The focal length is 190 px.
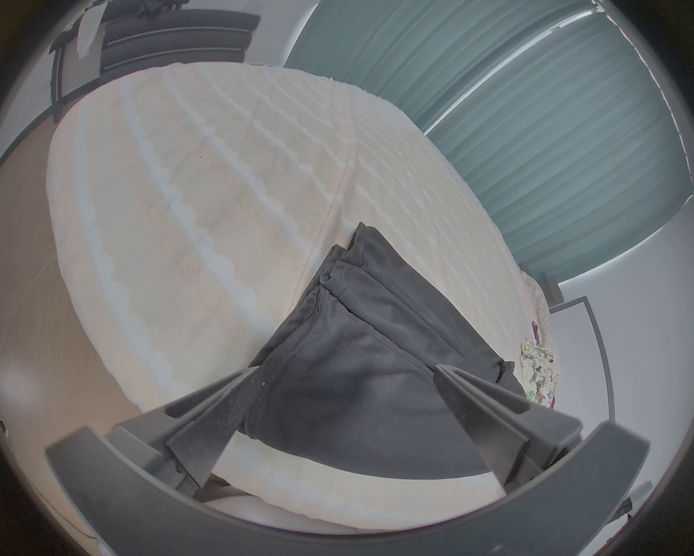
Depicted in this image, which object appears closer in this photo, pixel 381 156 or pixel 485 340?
pixel 485 340

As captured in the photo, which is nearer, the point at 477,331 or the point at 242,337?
the point at 242,337

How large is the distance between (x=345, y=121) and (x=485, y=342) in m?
0.56

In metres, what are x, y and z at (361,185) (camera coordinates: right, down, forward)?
(0.023, -0.142, 0.272)

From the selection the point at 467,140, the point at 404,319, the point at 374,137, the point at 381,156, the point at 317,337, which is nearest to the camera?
the point at 317,337

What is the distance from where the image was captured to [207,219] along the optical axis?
130 mm

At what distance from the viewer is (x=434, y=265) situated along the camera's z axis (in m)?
0.30

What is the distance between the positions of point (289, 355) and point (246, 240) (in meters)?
0.10

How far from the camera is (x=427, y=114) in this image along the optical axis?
104.7 centimetres

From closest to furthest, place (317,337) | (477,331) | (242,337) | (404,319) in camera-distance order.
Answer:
1. (242,337)
2. (317,337)
3. (404,319)
4. (477,331)

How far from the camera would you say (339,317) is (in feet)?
0.52

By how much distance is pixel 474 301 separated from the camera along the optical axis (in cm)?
35.3

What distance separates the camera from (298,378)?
11.8 centimetres

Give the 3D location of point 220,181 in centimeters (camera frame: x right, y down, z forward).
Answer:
(-12.2, -9.2, 14.7)

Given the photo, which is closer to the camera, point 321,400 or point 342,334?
point 321,400

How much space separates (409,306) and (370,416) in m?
0.13

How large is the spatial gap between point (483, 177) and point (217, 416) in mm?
1742

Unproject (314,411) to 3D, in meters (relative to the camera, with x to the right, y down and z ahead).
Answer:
(-0.023, 0.094, 0.114)

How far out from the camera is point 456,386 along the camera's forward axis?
0.07 meters

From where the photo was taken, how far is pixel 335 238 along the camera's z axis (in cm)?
20.1

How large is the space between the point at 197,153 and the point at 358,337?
248 millimetres

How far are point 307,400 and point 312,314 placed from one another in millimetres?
64

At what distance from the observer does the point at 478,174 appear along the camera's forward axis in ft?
3.74
